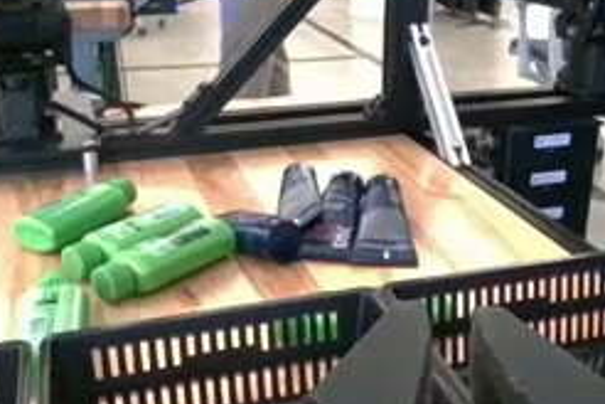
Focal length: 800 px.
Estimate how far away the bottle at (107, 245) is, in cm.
63.4
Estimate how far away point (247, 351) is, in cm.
42.8
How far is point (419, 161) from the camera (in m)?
0.885
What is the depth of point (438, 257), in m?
0.657
